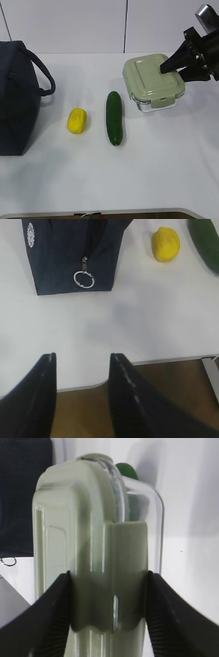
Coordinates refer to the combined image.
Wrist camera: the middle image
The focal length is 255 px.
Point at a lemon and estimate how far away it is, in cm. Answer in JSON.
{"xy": [165, 243], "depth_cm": 44.9}
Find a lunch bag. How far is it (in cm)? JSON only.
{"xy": [73, 238], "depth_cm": 31.2}
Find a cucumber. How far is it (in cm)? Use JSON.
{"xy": [209, 239], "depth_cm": 45.5}
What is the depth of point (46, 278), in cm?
37.5
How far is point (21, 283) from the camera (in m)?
0.412
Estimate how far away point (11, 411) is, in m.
0.073
